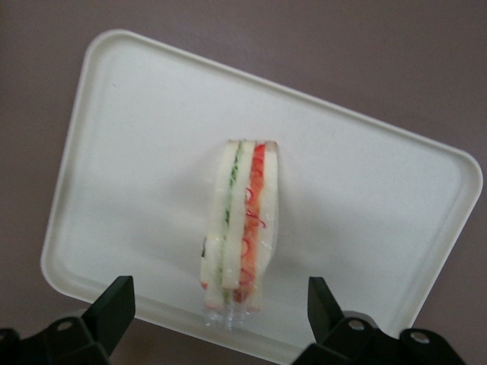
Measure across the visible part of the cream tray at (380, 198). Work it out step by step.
True size ≈ 38.7 cm
Edge pixels: (64, 151), (434, 282)
Size in pixels = sqrt((434 - 64)^2 + (282 - 151)^2) = 393 px
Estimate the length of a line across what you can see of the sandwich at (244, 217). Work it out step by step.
True size ≈ 14.7 cm
Edge pixels: (227, 308), (259, 141)
Size in pixels = sqrt((259 - 227)^2 + (308 - 141)^2) = 170 px
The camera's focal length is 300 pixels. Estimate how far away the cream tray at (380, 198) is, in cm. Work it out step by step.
Distance from the camera = focal length * true size / size in pixels = 300 * 38.7 / 393 = 29.5 cm
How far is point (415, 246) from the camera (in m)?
0.29
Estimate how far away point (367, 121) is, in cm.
27.0
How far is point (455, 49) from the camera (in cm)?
25.7
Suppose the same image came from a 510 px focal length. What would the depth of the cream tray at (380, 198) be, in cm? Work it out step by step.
Distance from the camera = focal length * true size / size in pixels = 510 * 38.7 / 393 = 50.2 cm
